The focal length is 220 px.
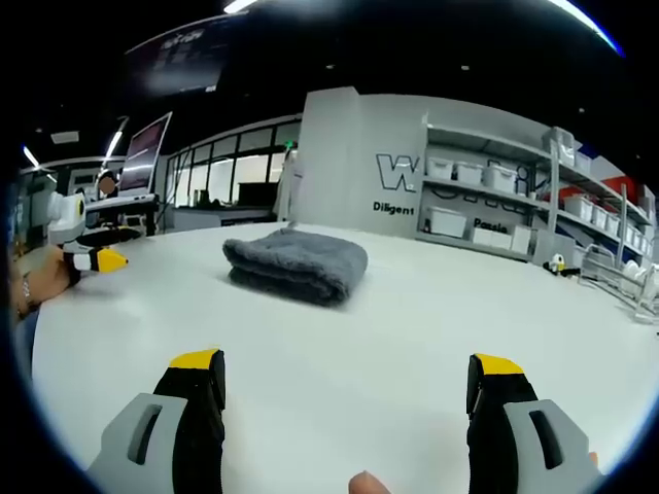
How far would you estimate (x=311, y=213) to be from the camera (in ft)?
9.419

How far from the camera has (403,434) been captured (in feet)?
0.301

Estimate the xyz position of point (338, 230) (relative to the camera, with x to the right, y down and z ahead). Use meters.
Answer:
(-0.015, -0.127, 1.046)

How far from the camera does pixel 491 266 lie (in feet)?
2.033

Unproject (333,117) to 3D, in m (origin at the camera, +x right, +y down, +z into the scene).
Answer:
(-0.113, -1.901, 2.559)

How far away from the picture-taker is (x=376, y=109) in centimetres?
244.1

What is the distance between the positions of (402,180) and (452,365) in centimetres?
267.0

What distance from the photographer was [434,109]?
220.7 cm

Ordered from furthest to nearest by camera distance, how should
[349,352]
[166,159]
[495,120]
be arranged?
[166,159]
[495,120]
[349,352]

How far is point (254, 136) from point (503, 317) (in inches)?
189.70

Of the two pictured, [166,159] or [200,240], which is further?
[166,159]

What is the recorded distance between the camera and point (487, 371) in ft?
0.231

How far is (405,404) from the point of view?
11.7 centimetres

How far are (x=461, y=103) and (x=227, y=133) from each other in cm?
465.9

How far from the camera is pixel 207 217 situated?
2089 millimetres

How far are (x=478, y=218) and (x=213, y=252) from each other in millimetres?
2708

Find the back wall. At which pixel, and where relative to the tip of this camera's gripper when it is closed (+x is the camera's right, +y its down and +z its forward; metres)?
[457,124], offset (1.486, -1.763, 2.010)

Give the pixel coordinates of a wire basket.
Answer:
(618, 274)

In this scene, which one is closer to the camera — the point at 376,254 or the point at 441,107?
the point at 376,254
